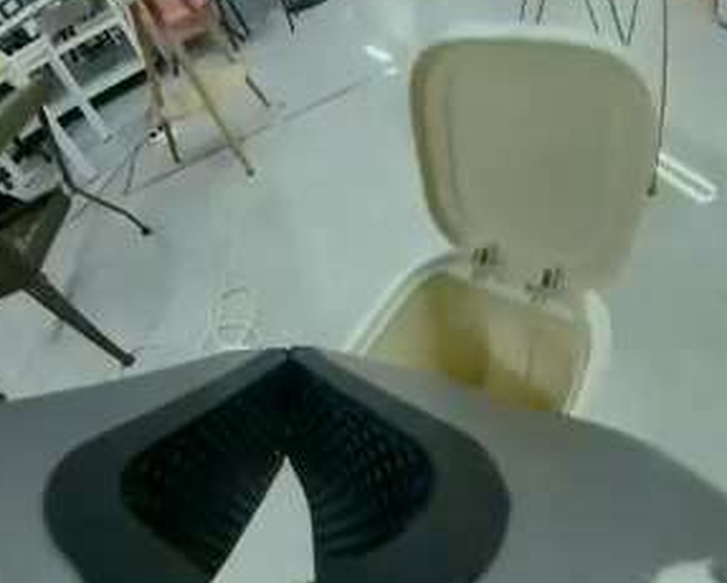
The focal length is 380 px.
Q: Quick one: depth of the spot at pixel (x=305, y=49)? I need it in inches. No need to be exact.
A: It's roughly 74 in from the lens.
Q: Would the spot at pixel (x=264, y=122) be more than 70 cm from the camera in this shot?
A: yes
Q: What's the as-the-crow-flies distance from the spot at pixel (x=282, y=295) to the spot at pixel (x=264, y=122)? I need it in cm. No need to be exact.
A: They're about 92 cm apart.
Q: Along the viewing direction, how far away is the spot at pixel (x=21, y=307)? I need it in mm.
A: I'd estimate 1210 mm.
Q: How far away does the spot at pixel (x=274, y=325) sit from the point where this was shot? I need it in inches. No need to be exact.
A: Roughly 36 in from the viewpoint.
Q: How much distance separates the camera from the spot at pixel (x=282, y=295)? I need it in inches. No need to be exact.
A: Depth: 38 in.
